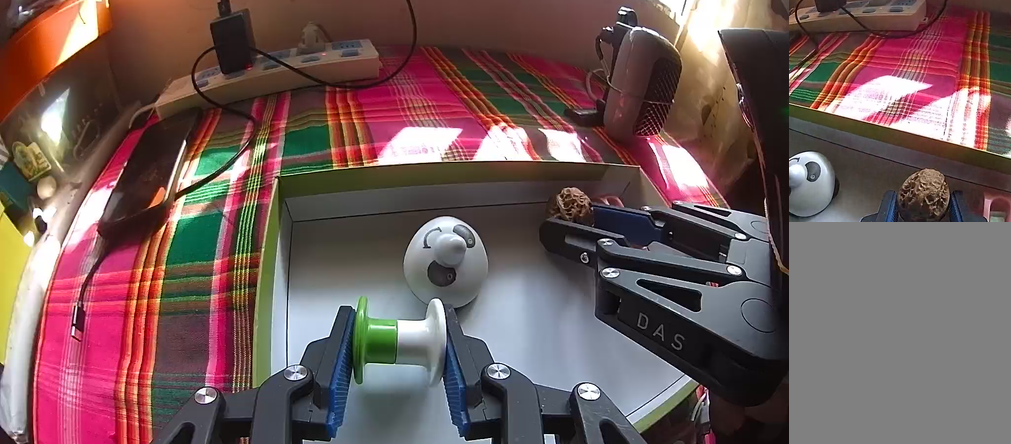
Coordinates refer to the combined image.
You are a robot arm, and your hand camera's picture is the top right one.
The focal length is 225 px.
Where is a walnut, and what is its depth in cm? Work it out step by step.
Pixel: (923, 202)
Opposite edges: (897, 197), (950, 197)
Apparent span = 950 - 897 = 53 px
Real span ~ 2.6 cm
Depth = focal length * real span / apparent span = 225 * 2.6 / 53 = 11.0 cm
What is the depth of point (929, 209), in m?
0.102
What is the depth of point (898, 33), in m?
0.270
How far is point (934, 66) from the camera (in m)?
0.221
